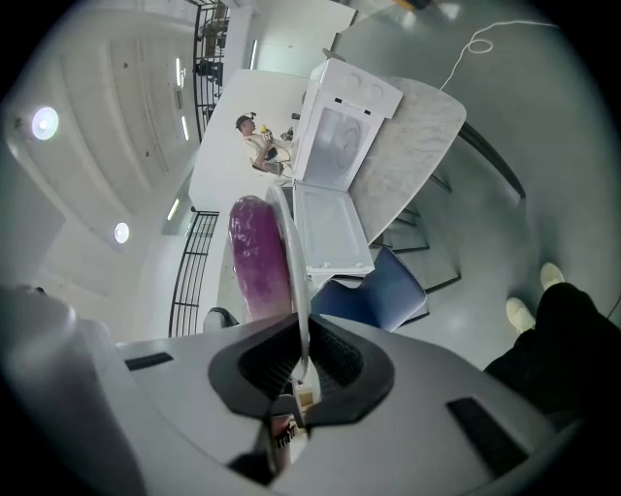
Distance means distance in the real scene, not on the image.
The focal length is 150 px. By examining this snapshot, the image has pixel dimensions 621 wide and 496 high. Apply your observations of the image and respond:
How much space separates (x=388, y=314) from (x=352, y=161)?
758mm

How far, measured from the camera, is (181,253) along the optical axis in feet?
11.699

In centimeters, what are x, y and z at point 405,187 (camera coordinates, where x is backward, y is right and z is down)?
(-34.3, 25.7, -15.8)

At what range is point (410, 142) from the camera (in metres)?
0.305

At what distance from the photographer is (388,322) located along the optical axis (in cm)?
67.5

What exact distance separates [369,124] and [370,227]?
35.1 cm

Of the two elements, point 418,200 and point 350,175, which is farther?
point 418,200

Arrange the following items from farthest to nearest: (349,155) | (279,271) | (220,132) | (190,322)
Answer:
(190,322)
(220,132)
(349,155)
(279,271)

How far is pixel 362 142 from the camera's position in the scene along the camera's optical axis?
0.443 meters

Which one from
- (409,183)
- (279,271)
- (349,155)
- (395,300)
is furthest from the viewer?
(395,300)

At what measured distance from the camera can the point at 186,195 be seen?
4.464 metres

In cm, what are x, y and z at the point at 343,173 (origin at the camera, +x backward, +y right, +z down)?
(-56.5, 13.6, -29.8)

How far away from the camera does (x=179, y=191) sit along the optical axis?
14.298 ft

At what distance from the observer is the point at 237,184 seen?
11.452ft

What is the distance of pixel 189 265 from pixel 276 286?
4.855 metres

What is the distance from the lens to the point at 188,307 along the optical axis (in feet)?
9.913

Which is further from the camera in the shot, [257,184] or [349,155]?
[257,184]

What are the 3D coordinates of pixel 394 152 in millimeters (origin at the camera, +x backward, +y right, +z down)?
(-366, 256, -283)

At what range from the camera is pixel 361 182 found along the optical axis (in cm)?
53.4

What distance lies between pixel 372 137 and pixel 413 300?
0.690 m

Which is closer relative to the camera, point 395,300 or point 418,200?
point 395,300

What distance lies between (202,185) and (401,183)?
4.672m

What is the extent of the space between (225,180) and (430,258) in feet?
14.160
